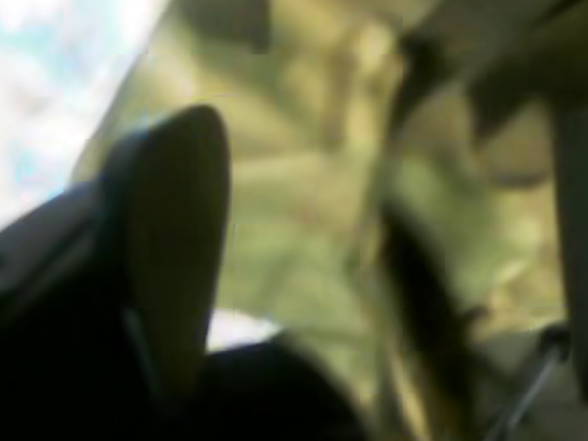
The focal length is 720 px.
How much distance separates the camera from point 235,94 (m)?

0.197 metres

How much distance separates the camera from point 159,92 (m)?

0.211 metres

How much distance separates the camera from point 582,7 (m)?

0.146 metres

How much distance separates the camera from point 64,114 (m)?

0.235 metres

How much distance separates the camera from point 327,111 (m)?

0.187 metres

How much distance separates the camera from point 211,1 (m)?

0.184 metres

